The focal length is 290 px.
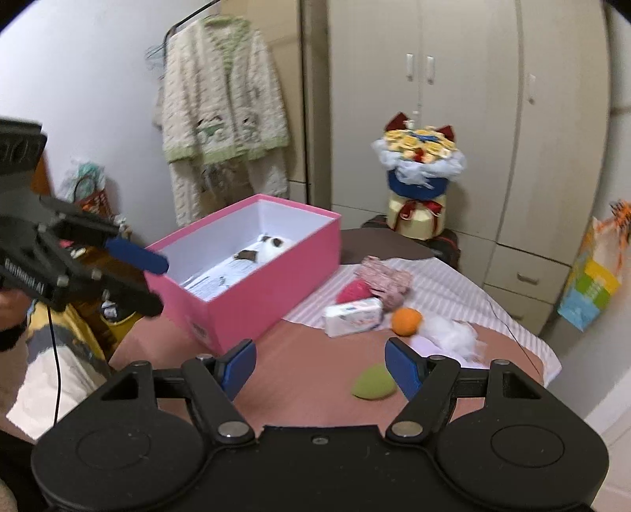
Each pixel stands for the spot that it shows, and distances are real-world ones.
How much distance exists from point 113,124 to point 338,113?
1.159 m

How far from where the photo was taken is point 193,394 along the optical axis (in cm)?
7.1

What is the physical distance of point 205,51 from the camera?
0.814 meters

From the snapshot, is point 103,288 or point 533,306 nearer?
point 103,288

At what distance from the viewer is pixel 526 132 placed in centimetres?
69.8

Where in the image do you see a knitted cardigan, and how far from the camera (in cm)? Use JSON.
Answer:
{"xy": [221, 106], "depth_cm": 96.5}

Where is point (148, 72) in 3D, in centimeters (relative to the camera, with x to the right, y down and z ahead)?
(-92.2, -111.9, 110.2)

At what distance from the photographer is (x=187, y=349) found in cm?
38.9

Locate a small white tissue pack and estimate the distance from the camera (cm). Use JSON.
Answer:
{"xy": [353, 317], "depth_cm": 40.3}

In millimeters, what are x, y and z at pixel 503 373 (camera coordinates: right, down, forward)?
(57, 29, 74)

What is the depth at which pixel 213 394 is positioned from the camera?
0.072 meters

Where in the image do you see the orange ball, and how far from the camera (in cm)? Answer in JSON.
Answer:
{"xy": [406, 321], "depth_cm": 39.7}

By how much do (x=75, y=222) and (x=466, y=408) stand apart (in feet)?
1.455

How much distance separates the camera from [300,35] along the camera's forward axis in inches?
27.32

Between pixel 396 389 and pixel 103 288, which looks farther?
pixel 396 389

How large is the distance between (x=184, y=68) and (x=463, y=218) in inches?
46.84

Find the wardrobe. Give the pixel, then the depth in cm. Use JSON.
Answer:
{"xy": [465, 99], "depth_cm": 75.4}

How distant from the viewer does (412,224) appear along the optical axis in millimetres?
882

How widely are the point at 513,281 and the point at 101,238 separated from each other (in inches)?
48.89

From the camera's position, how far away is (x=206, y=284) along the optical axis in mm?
511

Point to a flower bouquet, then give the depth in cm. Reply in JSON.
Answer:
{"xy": [418, 173], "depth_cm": 73.2}

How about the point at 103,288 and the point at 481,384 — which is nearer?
the point at 481,384
